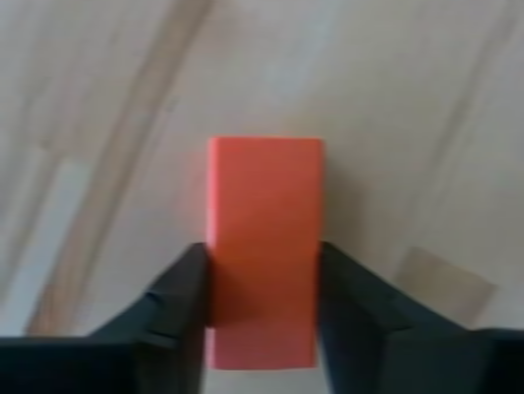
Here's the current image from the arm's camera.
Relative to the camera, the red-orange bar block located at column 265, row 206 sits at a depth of 9.1 centimeters.
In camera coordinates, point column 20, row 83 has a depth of 9.2 centimeters.
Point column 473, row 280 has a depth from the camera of 11.4 centimeters.
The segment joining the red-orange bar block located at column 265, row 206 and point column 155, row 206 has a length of 3.1 centimeters.
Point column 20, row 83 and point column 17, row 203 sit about 3.1 centimeters from each other.
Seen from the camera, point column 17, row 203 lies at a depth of 9.5 centimeters.
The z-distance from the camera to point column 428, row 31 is 10.5 centimeters.
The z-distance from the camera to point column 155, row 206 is 10.0 centimeters.
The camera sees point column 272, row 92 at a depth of 10.1 centimeters.
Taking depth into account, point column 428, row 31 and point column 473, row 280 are 7.0 centimeters apart.
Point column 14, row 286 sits 9.7 centimeters from the camera.
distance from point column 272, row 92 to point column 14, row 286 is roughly 8.7 centimeters
